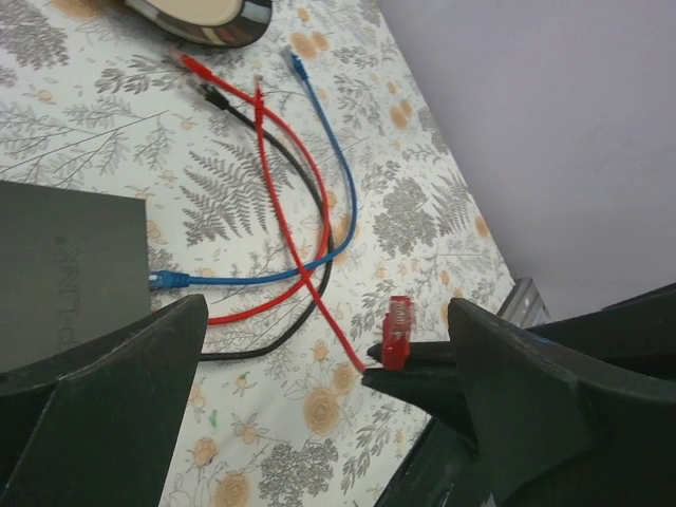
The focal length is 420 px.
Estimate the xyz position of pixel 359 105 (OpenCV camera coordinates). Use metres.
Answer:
(0.041, -0.209, 0.567)

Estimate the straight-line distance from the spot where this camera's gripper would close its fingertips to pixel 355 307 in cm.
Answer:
30.6

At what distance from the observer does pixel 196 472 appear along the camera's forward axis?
0.973ft

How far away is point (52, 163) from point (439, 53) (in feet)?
2.060

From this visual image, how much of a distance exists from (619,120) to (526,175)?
0.148m

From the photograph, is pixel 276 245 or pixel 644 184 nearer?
pixel 276 245

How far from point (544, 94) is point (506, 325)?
65.3 centimetres

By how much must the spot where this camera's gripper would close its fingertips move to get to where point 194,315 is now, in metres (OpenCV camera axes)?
(-0.044, 0.002, -0.010)

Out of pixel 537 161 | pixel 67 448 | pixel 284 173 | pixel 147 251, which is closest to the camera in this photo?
pixel 67 448

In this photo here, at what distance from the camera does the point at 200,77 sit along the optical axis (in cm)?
39.8

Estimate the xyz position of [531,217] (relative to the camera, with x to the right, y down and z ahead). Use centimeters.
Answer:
(35.2, -7.0, 71.8)

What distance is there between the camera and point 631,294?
67.6cm

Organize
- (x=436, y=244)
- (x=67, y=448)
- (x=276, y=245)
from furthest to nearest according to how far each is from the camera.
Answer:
(x=436, y=244)
(x=276, y=245)
(x=67, y=448)

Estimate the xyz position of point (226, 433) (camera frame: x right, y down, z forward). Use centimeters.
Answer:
(-8.0, 13.7, 31.9)

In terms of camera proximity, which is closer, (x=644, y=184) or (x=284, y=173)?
(x=284, y=173)

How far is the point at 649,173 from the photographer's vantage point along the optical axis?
23.53 inches

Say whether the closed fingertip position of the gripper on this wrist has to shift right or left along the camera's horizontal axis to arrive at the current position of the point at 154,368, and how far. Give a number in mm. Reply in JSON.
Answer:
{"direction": "left", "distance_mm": 45}

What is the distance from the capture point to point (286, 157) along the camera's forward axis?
1.461 ft

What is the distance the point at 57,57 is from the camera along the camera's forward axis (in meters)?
0.314

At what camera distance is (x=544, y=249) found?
730mm

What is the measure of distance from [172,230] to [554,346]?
0.304 meters

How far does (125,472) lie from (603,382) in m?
0.101

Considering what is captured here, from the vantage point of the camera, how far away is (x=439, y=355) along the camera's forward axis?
0.161 m

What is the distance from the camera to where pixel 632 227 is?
63.8 cm

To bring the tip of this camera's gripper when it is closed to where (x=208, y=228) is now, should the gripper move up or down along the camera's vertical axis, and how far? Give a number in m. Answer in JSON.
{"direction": "up", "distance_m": 0.043}

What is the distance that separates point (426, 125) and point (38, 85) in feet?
1.779

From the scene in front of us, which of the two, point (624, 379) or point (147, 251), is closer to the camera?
point (624, 379)
